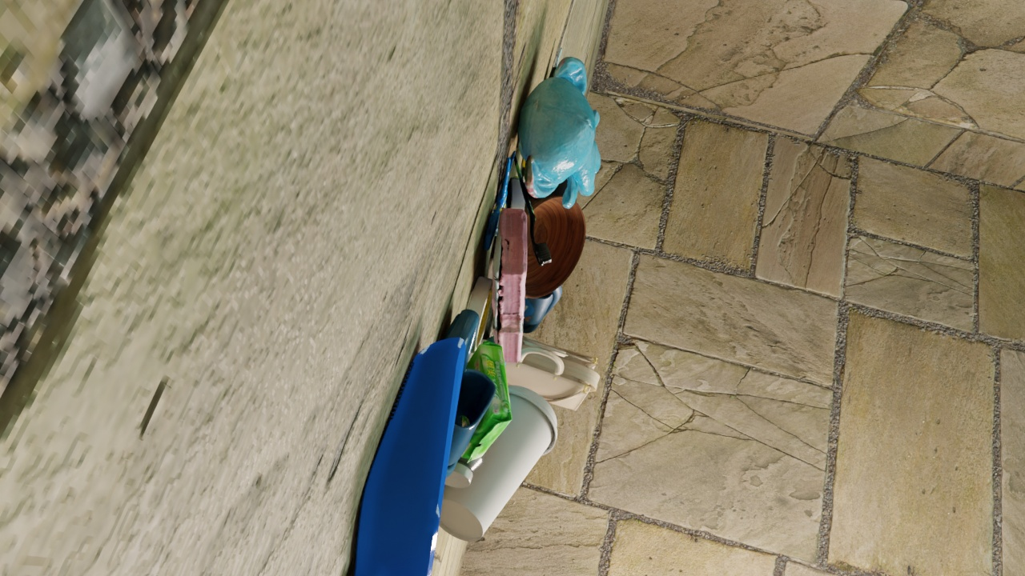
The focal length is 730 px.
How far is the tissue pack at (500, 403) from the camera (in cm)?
84.5
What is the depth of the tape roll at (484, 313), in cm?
88.4
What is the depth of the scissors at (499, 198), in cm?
86.4
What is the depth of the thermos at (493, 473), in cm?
107.1
